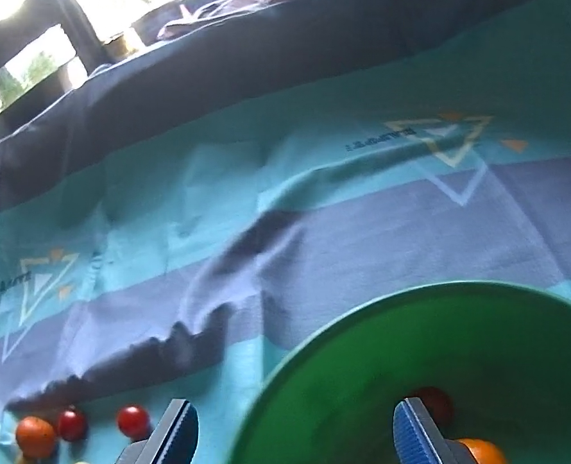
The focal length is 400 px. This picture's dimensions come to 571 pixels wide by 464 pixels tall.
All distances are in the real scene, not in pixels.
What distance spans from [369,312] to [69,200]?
544 millimetres

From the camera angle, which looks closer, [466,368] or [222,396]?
[466,368]

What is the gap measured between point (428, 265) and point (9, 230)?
0.652 m

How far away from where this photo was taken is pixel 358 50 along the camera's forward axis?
51.4 centimetres

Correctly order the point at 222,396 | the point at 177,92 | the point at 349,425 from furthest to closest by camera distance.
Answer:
the point at 177,92 > the point at 222,396 > the point at 349,425

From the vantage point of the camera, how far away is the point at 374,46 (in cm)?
50.7

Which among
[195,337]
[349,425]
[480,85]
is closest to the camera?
[349,425]

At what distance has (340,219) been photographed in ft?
1.234

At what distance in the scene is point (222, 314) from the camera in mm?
293

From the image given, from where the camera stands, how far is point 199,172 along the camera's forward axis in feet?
1.701

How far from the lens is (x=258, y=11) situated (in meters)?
0.527

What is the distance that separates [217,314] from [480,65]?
0.458 m

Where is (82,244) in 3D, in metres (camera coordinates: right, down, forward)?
(-0.301, 0.009, 0.536)

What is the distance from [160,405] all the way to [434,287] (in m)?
0.229

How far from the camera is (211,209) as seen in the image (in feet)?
1.559

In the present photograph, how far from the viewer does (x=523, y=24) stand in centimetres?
41.0

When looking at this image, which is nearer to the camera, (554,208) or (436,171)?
(554,208)

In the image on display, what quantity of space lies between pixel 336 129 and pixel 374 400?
0.370 meters

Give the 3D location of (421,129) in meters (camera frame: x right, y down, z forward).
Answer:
(0.164, -0.130, 0.459)

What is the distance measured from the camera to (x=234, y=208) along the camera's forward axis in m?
0.463

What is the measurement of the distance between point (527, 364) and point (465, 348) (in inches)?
1.49

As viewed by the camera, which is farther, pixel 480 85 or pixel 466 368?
pixel 480 85

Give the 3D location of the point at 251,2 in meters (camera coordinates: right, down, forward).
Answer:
(-0.059, -0.396, 0.597)
